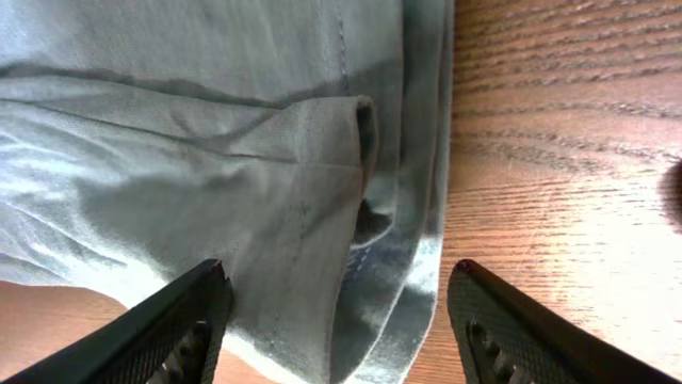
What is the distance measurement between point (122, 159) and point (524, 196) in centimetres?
13.9

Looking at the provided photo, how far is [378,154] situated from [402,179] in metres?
0.01

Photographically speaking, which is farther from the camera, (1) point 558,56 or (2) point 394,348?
(2) point 394,348

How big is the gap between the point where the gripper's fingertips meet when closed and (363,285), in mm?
15

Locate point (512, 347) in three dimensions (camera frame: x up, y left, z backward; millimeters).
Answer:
(-29, -33, -64)

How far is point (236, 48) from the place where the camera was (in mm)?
103

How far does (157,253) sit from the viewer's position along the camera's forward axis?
0.12 meters

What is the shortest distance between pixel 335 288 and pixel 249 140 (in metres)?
0.06

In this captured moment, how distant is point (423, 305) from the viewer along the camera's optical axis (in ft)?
0.39

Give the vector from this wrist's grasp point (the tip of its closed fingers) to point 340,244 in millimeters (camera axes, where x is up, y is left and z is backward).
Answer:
(21, -1, 7)

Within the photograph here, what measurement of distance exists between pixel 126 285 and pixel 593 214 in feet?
0.59

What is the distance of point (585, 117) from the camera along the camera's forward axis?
84 mm

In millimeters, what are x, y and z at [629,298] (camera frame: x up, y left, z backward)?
(-32, -87, -102)

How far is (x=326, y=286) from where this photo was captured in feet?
0.28

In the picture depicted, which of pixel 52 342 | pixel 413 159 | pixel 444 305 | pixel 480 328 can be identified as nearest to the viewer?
pixel 480 328

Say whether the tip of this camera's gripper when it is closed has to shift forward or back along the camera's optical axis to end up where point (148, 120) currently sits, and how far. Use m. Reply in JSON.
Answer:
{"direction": "forward", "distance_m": 0.028}

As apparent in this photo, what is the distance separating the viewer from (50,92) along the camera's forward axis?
13.2 cm

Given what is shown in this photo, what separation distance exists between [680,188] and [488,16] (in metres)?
0.06

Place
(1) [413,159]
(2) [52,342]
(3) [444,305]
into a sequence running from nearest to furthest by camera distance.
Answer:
(1) [413,159] < (3) [444,305] < (2) [52,342]

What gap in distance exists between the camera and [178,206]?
12.1 centimetres

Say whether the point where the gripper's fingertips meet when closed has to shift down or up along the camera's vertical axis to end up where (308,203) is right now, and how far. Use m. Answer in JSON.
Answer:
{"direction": "up", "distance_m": 0.031}

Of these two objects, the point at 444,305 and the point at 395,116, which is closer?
the point at 395,116

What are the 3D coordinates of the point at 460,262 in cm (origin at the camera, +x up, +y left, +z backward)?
(-1.9, -3.3, -9.3)

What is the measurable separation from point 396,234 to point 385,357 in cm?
4.5

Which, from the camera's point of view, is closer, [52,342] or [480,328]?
[480,328]

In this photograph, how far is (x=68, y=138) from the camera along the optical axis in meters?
0.13

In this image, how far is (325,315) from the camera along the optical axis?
0.271 feet
